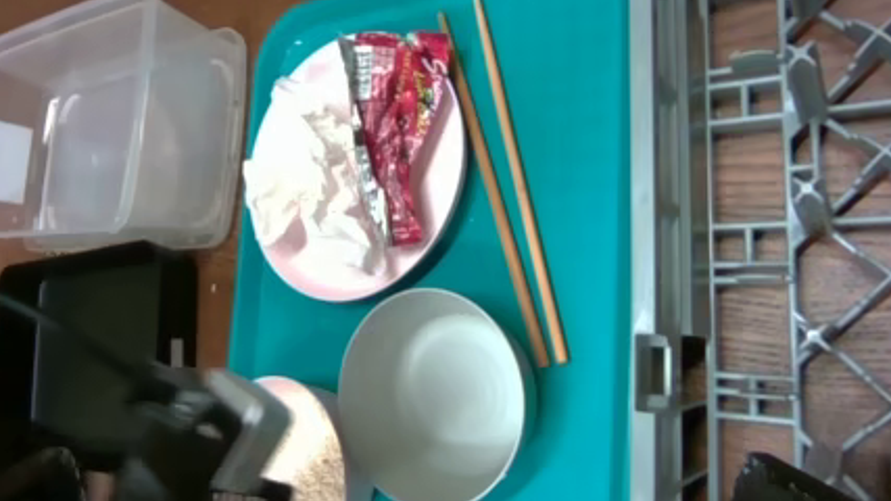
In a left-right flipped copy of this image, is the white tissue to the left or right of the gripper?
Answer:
right
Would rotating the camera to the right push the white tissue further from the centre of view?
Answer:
yes
